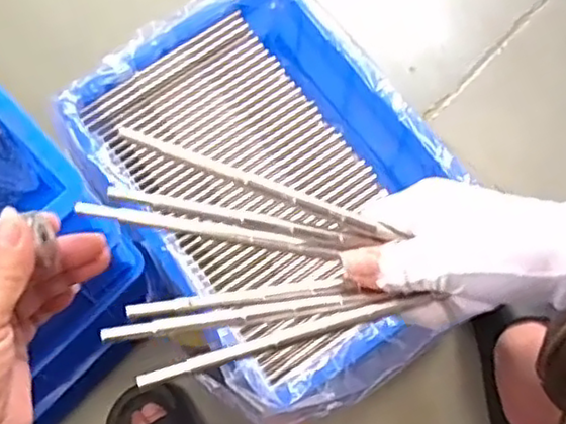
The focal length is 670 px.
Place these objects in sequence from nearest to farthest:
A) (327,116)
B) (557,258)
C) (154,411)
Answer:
1. (557,258)
2. (154,411)
3. (327,116)

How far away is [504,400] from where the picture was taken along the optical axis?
0.751m

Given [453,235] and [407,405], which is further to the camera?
[407,405]

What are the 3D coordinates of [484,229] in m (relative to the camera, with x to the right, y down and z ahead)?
(0.103, 0.010, 0.349)

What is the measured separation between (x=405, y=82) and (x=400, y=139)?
0.865 feet

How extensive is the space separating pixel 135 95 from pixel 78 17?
1.138 feet

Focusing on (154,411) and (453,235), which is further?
(154,411)

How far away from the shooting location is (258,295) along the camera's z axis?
34.4cm

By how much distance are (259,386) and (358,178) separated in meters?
0.251

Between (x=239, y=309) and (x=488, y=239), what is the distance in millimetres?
131

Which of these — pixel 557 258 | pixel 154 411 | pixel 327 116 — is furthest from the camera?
pixel 327 116

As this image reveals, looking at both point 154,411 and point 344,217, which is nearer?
point 344,217

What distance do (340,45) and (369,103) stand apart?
70mm

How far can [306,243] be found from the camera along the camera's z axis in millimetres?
361

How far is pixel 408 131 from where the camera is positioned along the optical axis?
714mm

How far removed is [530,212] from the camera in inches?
13.77

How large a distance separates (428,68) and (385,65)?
2.35 inches

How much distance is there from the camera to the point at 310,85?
32.79 inches

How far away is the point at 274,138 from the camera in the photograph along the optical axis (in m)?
0.740

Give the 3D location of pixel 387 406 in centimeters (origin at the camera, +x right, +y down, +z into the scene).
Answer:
(12.5, 23.6, 80.5)

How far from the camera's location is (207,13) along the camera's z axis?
2.456 feet

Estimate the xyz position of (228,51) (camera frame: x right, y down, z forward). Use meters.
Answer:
(-0.062, -0.178, 0.757)

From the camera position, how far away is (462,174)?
0.702 meters
